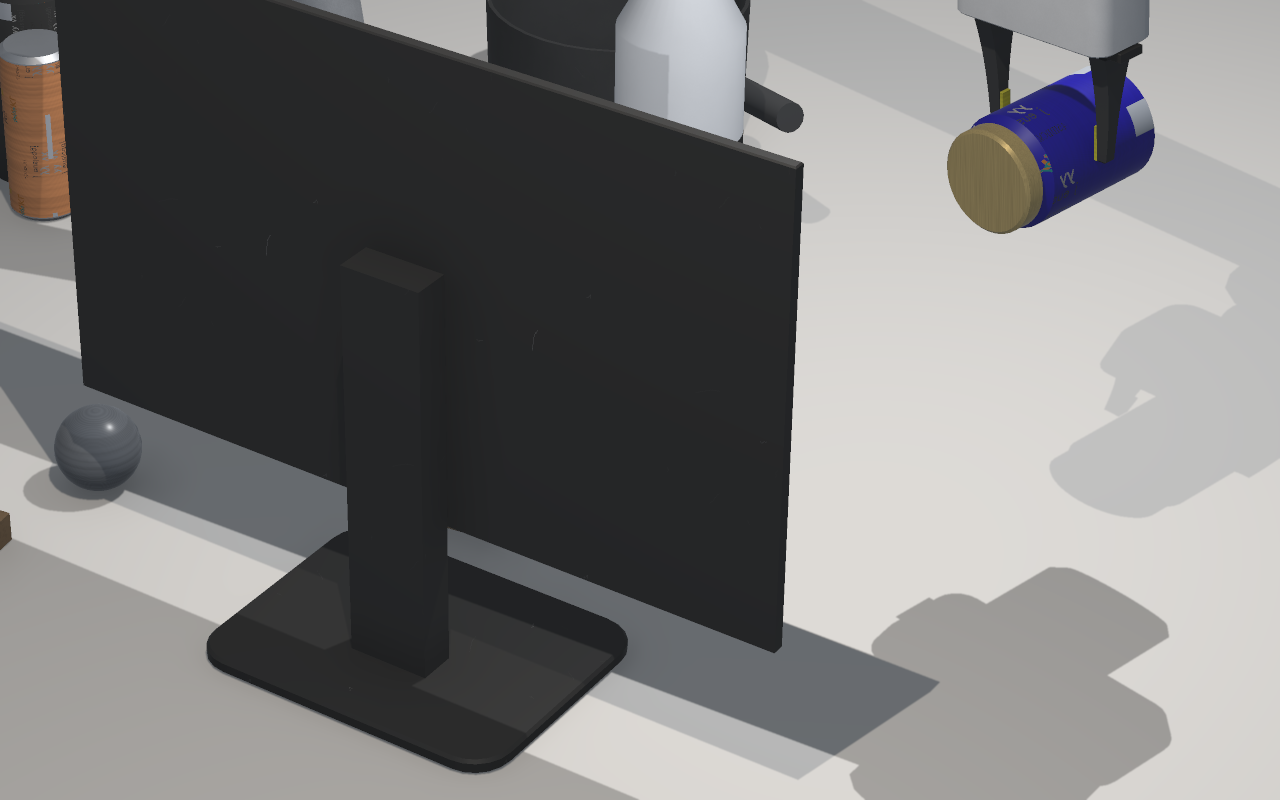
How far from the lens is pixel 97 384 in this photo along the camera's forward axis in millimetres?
2335

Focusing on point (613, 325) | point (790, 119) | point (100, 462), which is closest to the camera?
point (613, 325)

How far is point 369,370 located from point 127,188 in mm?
205

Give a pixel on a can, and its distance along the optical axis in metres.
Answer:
(34, 125), 2.683 metres

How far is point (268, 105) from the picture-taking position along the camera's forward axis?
2140 millimetres

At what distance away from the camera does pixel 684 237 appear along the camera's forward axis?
2011 mm

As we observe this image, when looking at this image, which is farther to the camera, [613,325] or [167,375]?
[167,375]

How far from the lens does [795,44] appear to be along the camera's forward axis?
2991 millimetres

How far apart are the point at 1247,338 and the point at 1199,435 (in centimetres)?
13.6

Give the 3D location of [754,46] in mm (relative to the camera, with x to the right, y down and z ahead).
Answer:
(92, -283, 2987)

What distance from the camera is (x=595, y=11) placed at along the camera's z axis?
9.577 ft

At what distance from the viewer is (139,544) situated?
238.0cm

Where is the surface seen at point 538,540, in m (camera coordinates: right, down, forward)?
(-0.059, 0.082, 2.179)

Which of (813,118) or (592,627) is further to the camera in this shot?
(813,118)

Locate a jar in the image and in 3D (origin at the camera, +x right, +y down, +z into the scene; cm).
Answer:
[1044, 154], at (23.4, -14.2, 216.0)

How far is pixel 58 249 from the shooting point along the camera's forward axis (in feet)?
8.842

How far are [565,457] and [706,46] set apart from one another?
432mm

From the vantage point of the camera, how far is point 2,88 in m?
2.683

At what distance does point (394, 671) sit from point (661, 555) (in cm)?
21.7
